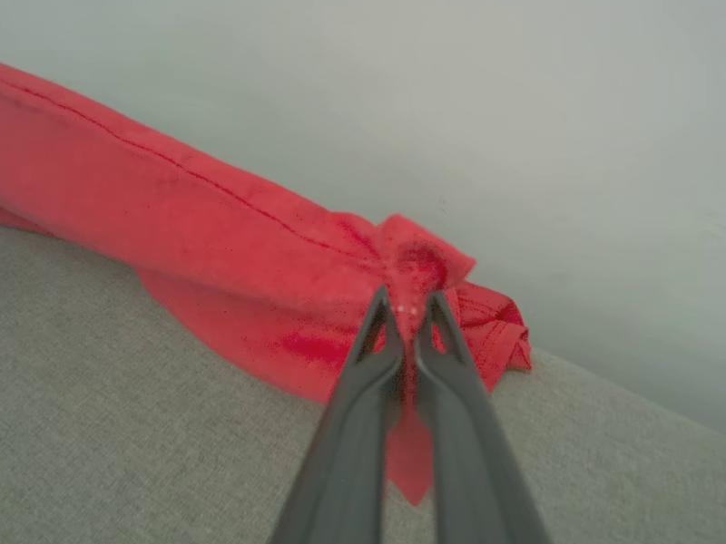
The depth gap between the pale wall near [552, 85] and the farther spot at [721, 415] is 3.8 in.
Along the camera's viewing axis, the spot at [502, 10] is 11.5 in out.
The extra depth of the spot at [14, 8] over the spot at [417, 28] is 10.6 in.
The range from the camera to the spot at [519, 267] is 16.6 in.
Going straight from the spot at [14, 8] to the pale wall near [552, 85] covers 27.2 in.
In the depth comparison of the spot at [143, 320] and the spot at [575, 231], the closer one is the spot at [143, 320].
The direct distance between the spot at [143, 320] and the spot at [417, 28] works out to 10.9 in.
